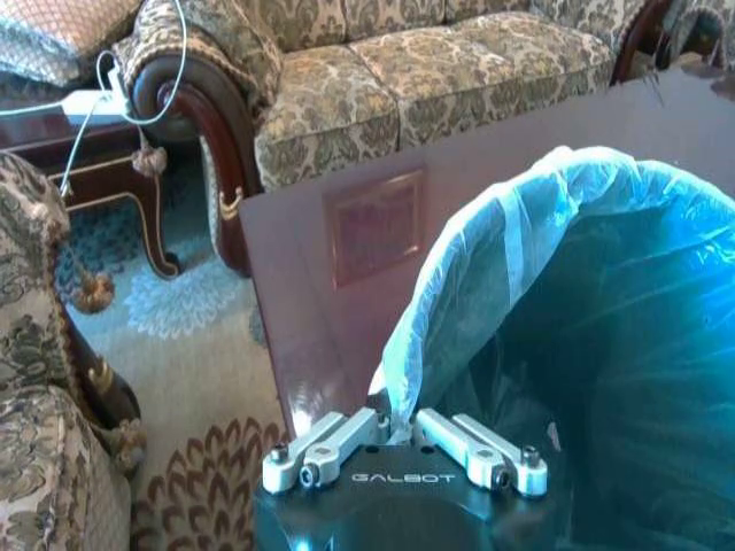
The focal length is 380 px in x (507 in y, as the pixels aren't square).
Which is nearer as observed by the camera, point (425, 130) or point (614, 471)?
point (614, 471)

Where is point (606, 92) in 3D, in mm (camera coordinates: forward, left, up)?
(1189, -761, 446)

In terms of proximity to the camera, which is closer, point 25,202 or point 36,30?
point 25,202

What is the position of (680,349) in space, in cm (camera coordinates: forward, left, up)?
(22.8, -19.2, -3.4)

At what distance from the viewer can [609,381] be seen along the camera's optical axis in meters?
0.263

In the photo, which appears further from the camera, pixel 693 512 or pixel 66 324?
pixel 66 324

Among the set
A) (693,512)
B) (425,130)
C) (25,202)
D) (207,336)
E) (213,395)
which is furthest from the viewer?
(425,130)

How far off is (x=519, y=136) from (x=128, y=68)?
3.605 ft

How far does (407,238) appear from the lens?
0.777m

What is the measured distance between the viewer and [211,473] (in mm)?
1007

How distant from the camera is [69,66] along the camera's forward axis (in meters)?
1.203

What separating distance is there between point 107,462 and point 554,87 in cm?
176.9

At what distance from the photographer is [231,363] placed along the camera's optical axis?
1.202 m

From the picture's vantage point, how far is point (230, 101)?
1152 millimetres

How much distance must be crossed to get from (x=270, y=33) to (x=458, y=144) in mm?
978

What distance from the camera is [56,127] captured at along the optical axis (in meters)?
1.109

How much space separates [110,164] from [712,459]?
1422 millimetres

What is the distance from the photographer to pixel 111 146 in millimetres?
1130

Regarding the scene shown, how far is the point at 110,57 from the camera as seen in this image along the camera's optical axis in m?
1.135

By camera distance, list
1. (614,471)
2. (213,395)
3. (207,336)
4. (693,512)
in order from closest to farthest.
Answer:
(693,512)
(614,471)
(213,395)
(207,336)

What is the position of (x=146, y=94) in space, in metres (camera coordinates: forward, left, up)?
(1.048, 0.636, 0.387)

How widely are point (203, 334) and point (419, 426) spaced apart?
1.264m

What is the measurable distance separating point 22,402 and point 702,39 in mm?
2418
